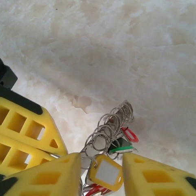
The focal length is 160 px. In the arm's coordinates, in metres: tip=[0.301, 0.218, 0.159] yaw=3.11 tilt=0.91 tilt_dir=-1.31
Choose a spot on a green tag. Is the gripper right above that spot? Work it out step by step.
Green tag: at (121, 149)
Where the gripper would land: (118, 162)
Gap right in the image ≈ -0.001 m
Gap up in the image ≈ 0.012 m
Image right, in the arm's axes = (cos(yaw), sin(yaw)) = (cos(3.11), sin(3.11)) = (-1.000, 0.032)
Image up, in the arm's axes = (-sin(yaw), cos(yaw)) = (-0.032, -1.000)
Move = gap right * image right + gap up * image up = -0.001 * (-1.000, 0.032) + 0.012 * (-0.032, -1.000) = (0.001, -0.012) m
Goal = tip + move = (0.301, 0.218) + (0.001, -0.012) = (0.302, 0.206) m
Distance to move = sqrt(0.001^2 + (-0.012)^2) = 0.012 m
Lined up (within 0.02 m)? 0.012 < 0.02, so yes
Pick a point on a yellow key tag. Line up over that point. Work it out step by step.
Yellow key tag: at (107, 174)
Where the gripper would land: (118, 162)
Gap right in the image ≈ -0.009 m
Gap up in the image ≈ -0.008 m
Image right, in the arm's axes = (cos(yaw), sin(yaw)) = (cos(3.11), sin(3.11)) = (-1.000, 0.032)
Image up, in the arm's axes = (-sin(yaw), cos(yaw)) = (-0.032, -1.000)
Move = gap right * image right + gap up * image up = -0.009 * (-1.000, 0.032) + (-0.008) * (-0.032, -1.000) = (0.009, 0.008) m
Goal = tip + move = (0.301, 0.218) + (0.009, 0.008) = (0.310, 0.226) m
Distance to move = sqrt(0.009^2 + 0.008^2) = 0.012 m
Lined up before moving (within 0.02 m)? 0.012 < 0.02, so yes
